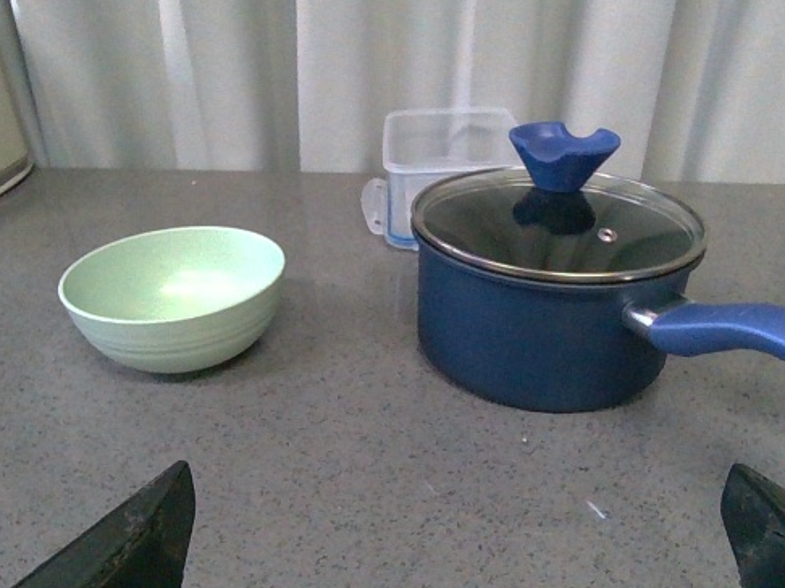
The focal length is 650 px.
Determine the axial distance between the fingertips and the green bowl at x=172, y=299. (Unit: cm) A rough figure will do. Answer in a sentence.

Along where the gripper points, the separation between its tips and the green bowl at x=172, y=299 is 33 cm.

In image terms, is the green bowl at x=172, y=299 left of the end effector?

yes

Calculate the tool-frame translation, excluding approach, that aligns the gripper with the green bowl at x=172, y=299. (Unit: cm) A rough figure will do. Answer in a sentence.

The in-plane displacement from the gripper axis to the green bowl at x=172, y=299 amounts to 16 cm to the left and 13 cm down.

